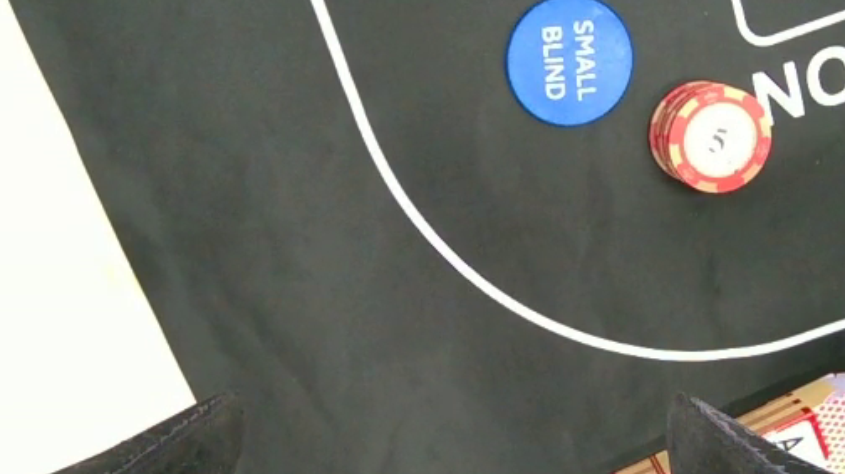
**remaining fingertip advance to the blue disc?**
About 172 millimetres.

